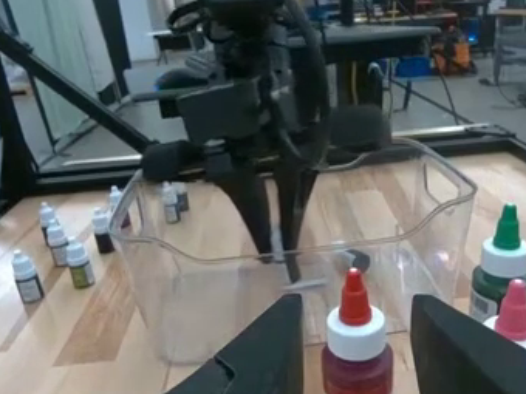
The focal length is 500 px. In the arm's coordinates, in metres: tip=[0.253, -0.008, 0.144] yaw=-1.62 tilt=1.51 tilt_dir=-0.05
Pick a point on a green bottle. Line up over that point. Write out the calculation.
Green bottle: at (505, 254)
Where the gripper would land: below the picture
Gap right in the picture ~ 0.100 m
Gap up in the picture ~ 0.161 m
Picture right, in the arm's axes = (cos(yaw), sin(yaw)) = (cos(-1.62), sin(-1.62)) = (-0.049, -0.999)
Picture up, in the arm's axes = (-sin(yaw), cos(yaw)) = (0.999, -0.049)
Move = gap right * picture right + gap up * picture up = 0.100 * (-0.049, -0.999) + 0.161 * (0.999, -0.049) = (0.156, -0.108) m
Target = tip + move = (0.253, -0.008) + (0.156, -0.108) = (0.409, -0.116) m
Distance to move = sqrt(0.156**2 + (-0.108)**2) = 0.190 m
Lined up before moving (within 0.02 m)? 0.190 >= 0.02, so no
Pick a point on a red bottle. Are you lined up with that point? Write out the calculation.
Red bottle: at (358, 356)
Where the gripper would land: below the picture
Gap right in the picture ~ 0.010 m
Gap up in the picture ~ 0.088 m
Picture right, in the arm's axes = (cos(yaw), sin(yaw)) = (cos(-1.62), sin(-1.62)) = (-0.049, -0.999)
Picture up, in the arm's axes = (-sin(yaw), cos(yaw)) = (0.999, -0.049)
Move = gap right * picture right + gap up * picture up = 0.010 * (-0.049, -0.999) + 0.088 * (0.999, -0.049) = (0.087, -0.014) m
Target = tip + move = (0.253, -0.008) + (0.087, -0.014) = (0.340, -0.022) m
Distance to move = sqrt(0.087**2 + (-0.014)**2) = 0.088 m
Lined up (within 0.02 m)? 0.088 >= 0.02, so no
